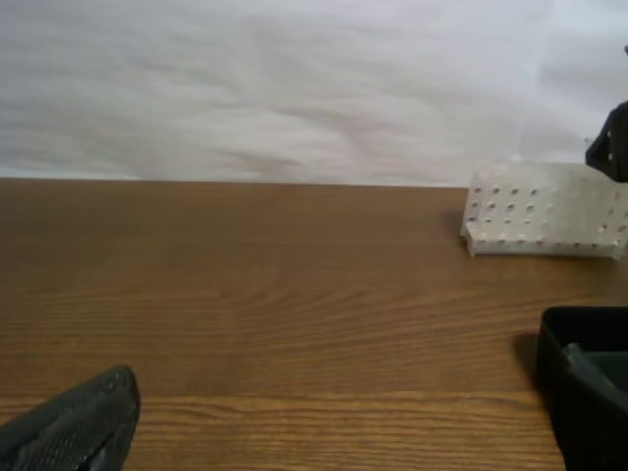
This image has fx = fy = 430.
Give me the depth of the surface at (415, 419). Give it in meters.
0.286
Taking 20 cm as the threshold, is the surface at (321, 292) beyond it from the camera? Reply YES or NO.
YES
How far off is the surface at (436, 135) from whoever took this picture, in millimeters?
599
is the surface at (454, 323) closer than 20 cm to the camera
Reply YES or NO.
NO
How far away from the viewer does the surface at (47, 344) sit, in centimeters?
35.6
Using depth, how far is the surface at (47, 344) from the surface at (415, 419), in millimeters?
296
